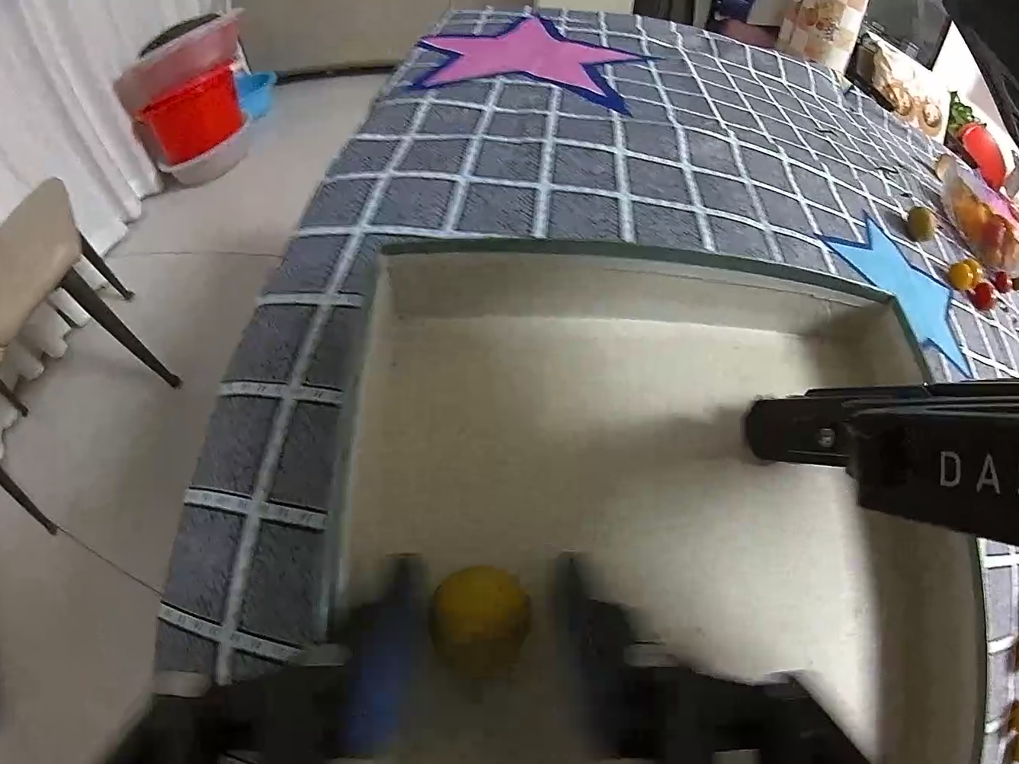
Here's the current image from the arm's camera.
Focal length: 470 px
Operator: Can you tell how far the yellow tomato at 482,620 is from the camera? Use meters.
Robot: 0.106
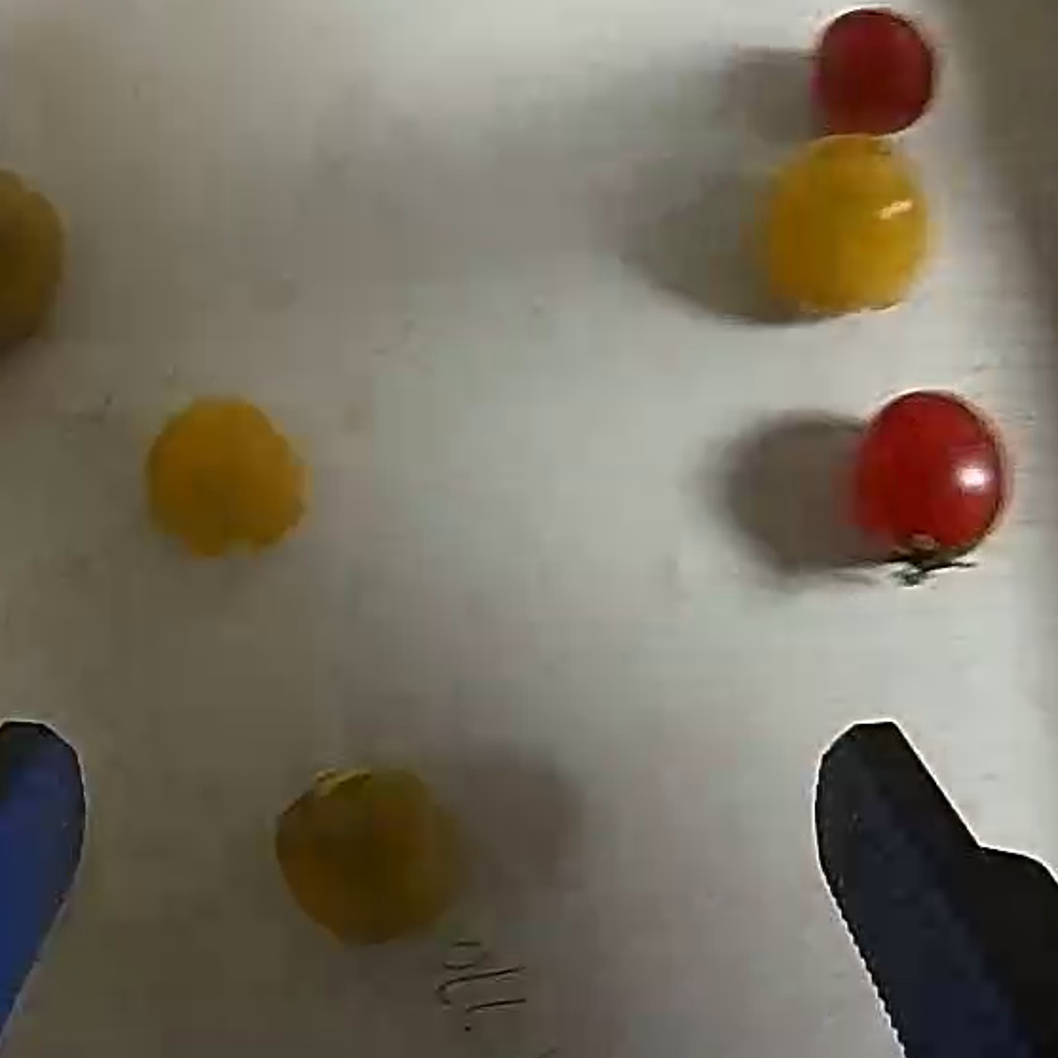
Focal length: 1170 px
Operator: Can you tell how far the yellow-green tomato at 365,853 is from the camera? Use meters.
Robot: 0.129
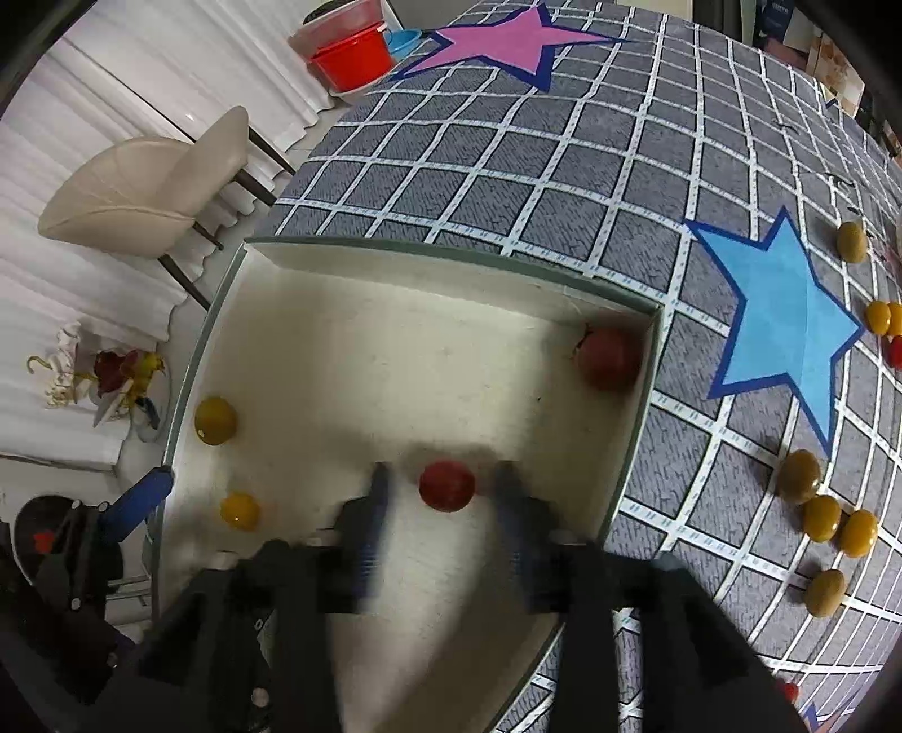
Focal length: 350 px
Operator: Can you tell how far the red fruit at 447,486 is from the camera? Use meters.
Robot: 0.118
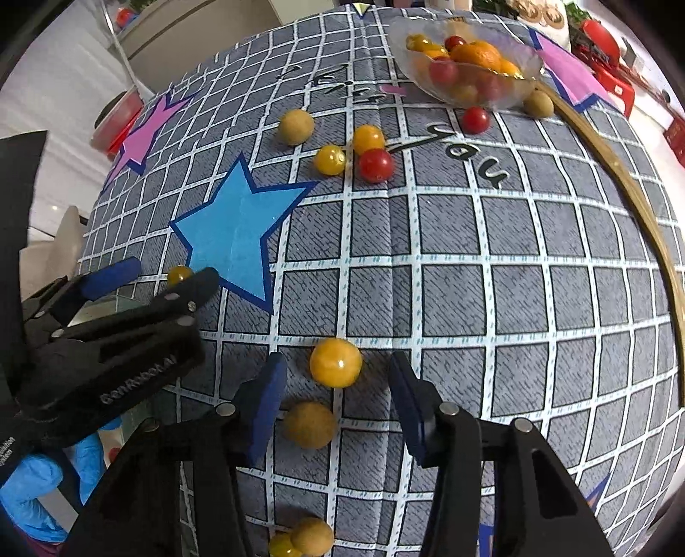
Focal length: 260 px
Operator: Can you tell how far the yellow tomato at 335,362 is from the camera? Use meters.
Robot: 0.115
